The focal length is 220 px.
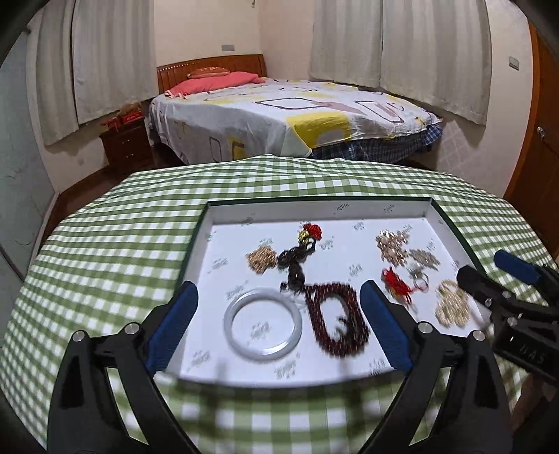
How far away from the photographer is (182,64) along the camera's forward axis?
5.352ft

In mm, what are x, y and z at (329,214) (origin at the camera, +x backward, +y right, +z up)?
(-280, 65, 15)

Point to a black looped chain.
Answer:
[295,260]

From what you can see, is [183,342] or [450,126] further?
[450,126]

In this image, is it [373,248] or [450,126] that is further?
[450,126]

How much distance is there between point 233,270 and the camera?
0.734 ft

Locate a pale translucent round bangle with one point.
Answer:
(263,325)

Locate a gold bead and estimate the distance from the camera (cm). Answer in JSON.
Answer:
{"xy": [303, 236], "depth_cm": 25.4}

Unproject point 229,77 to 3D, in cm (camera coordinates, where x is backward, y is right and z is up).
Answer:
(-167.1, -48.6, 141.9)

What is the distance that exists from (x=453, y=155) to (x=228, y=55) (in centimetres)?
255.4

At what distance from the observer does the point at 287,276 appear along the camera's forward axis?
0.218m

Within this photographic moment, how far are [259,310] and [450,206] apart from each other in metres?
0.379

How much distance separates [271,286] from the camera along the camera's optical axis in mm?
208

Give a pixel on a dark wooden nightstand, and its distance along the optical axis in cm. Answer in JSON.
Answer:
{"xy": [124, 147], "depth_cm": 147.2}

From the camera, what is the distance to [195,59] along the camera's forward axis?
169.3 centimetres

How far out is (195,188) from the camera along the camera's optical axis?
35.1 centimetres

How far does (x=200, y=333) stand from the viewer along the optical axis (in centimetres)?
16.8

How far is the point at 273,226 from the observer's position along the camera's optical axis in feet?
0.905

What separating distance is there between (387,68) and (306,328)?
1.861 m

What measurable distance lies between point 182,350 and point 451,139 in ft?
5.978

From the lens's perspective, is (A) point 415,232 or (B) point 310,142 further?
(B) point 310,142

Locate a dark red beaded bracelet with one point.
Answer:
[337,323]
